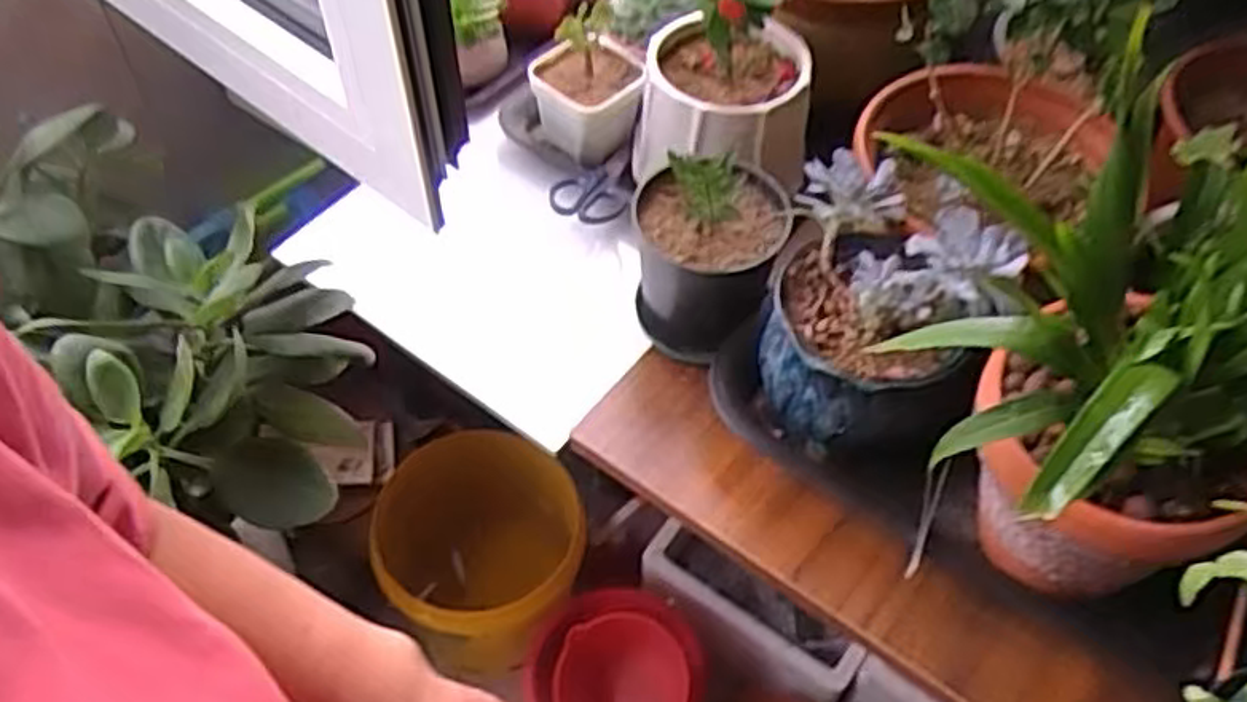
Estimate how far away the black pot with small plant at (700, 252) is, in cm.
69.5
